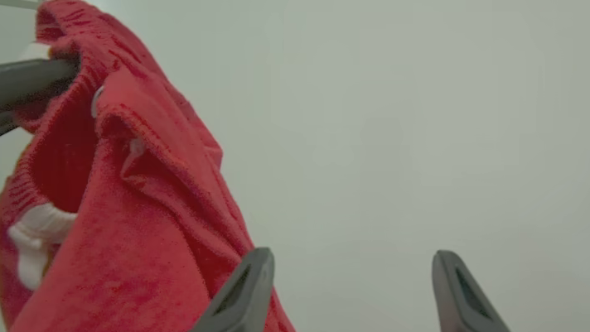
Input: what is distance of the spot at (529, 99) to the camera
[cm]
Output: ~53.6 centimetres.
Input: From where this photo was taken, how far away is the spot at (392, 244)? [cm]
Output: ~68.1 centimetres.
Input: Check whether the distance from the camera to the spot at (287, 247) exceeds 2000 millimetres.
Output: Nope.
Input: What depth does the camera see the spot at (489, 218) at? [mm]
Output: ~585 millimetres.
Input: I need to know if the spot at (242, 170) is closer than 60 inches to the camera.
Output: Yep.
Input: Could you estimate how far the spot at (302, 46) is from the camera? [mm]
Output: ~719 millimetres.
